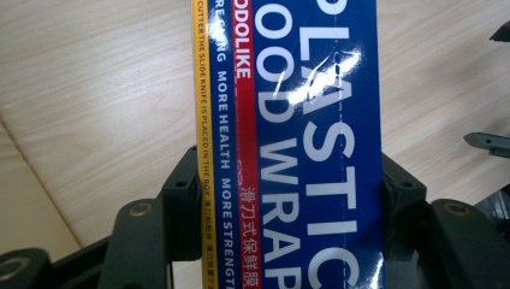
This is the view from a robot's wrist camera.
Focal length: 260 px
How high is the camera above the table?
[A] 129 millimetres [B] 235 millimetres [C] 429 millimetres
B
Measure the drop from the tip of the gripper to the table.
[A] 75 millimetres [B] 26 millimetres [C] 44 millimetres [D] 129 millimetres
D
